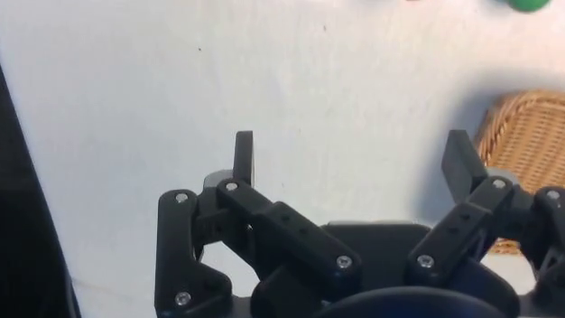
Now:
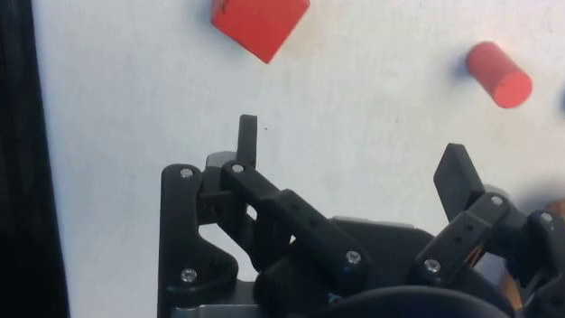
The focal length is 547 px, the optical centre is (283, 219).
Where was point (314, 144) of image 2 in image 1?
[248, 60]
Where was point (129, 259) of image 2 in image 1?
[101, 189]
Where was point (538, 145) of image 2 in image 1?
[471, 40]
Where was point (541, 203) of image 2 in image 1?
[486, 99]
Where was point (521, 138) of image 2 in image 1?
[452, 35]
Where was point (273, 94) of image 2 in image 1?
[199, 13]
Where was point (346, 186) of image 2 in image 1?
[288, 100]
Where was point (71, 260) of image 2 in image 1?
[49, 193]
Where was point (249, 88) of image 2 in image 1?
[175, 9]
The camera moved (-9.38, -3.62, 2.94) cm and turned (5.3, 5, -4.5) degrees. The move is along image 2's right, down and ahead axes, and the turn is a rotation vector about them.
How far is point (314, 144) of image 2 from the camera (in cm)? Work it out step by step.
Same point in image 1: (248, 60)
Lens distortion: small
Corrected for the turn = (248, 60) rotated by (-5.3, -5, 4.5) degrees = (212, 108)
Shift in x = 212 - 314 = -102 px
Pixels from centre = 212 - 283 = -71 px
Depth = (focal length * move right - pixels from centre * move ahead) / shift = (547 * (-9.38) - (-71) * 2.94) / (-102) = (-5130.86 - (-208.74)) / (-102) = -4922.12 / (-102) = 48.3 cm
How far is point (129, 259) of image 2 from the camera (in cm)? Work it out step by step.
Same point in image 1: (101, 189)
Lens distortion: small
Corrected for the turn = (101, 189) rotated by (-5.3, -5, 4.5) degrees = (48, 223)
Shift in x = 48 - 129 = -81 px
Pixels from centre = 48 - 283 = -235 px
Depth = (focal length * move right - pixels from centre * move ahead) / shift = (547 * (-9.38) - (-235) * 2.94) / (-81) = (-5130.86 - (-690.9)) / (-81) = -4439.96 / (-81) = 54.8 cm
